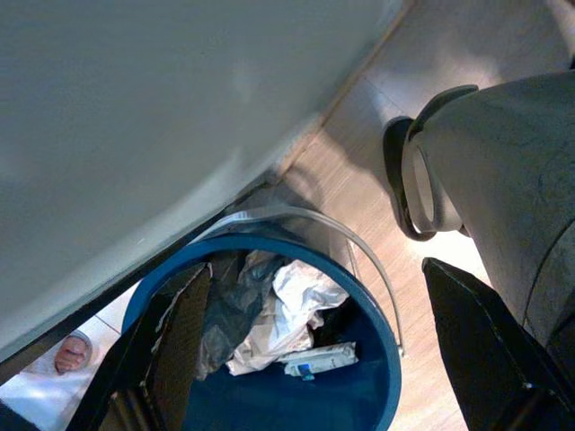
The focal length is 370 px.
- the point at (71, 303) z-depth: 18.0 centimetres.
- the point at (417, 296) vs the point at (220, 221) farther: The point at (417, 296).
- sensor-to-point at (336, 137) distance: 58.7 centimetres.
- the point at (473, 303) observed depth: 8.6 centimetres.
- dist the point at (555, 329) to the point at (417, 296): 55.4 centimetres.
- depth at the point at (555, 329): 10.2 centimetres.
